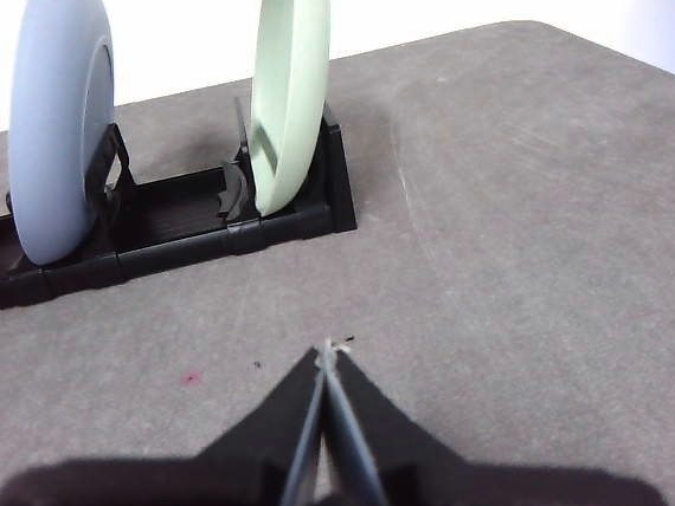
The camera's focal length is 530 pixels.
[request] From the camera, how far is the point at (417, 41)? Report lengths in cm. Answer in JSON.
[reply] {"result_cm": 73.3}
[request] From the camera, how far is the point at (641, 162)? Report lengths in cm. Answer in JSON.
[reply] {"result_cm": 39.9}
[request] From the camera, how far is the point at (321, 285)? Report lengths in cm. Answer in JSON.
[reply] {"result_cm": 33.8}
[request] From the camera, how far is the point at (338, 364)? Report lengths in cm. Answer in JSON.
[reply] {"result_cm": 11.7}
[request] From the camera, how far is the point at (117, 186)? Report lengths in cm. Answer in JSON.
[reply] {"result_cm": 40.5}
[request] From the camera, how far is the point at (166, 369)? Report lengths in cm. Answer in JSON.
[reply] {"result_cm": 29.7}
